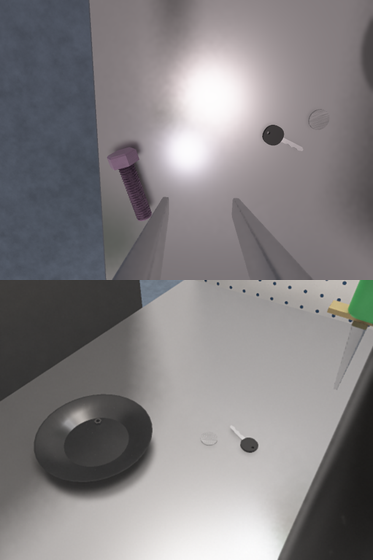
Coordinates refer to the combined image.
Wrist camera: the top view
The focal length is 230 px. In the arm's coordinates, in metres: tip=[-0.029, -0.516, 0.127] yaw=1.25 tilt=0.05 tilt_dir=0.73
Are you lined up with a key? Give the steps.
Key: at (277, 137)
Going straight down, the gripper lands at: (189, 151)
Gap right in the picture ≈ 0.109 m
Gap up in the picture ≈ 0.020 m
Picture right, in the arm's axes = (cos(yaw), sin(yaw)) = (cos(1.25), sin(1.25)) = (0.315, 0.949)
Picture up, in the arm's axes = (-sin(yaw), cos(yaw)) = (-0.949, 0.315)
Move = gap right × picture right + gap up × picture up = 0.109 × (0.315, 0.949) + 0.020 × (-0.949, 0.315) = (0.015, 0.110) m
Goal = tip + move = (-0.029, -0.516) + (0.015, 0.110) = (-0.014, -0.406) m
Length of the move = √(0.015² + 0.110²) = 0.111 m
Lined up (within 0.02 m)? 0.111 ≥ 0.02, so no
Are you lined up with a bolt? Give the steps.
Bolt: at (131, 180)
Going straight down, the gripper lands at: (189, 151)
Gap right in the picture ≈ -0.070 m
Gap up in the picture ≈ -0.028 m
Picture right, in the arm's axes = (cos(yaw), sin(yaw)) = (cos(1.25), sin(1.25)) = (0.315, 0.949)
Picture up, in the arm's axes = (-sin(yaw), cos(yaw)) = (-0.949, 0.315)
Move = gap right × picture right + gap up × picture up = -0.070 × (0.315, 0.949) + (-0.028) × (-0.949, 0.315) = (0.005, -0.075) m
Goal = tip + move = (-0.029, -0.516) + (0.005, -0.075) = (-0.024, -0.591) m
Length of the move = √(0.005² + (-0.075)²) = 0.075 m
Lined up (within 0.02 m)? 0.075 ≥ 0.02, so no
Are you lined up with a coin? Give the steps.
Coin: at (319, 119)
Going straight down, the gripper lands at: (189, 151)
Gap right in the picture ≈ 0.160 m
Gap up in the picture ≈ 0.042 m
Picture right, in the arm's axes = (cos(yaw), sin(yaw)) = (cos(1.25), sin(1.25)) = (0.315, 0.949)
Picture up, in the arm's axes = (-sin(yaw), cos(yaw)) = (-0.949, 0.315)
Move = gap right × picture right + gap up × picture up = 0.160 × (0.315, 0.949) + 0.042 × (-0.949, 0.315) = (0.011, 0.165) m
Goal = tip + move = (-0.029, -0.516) + (0.011, 0.165) = (-0.018, -0.351) m
Length of the move = √(0.011² + 0.165²) = 0.165 m
Lined up (within 0.02 m)? 0.165 ≥ 0.02, so no
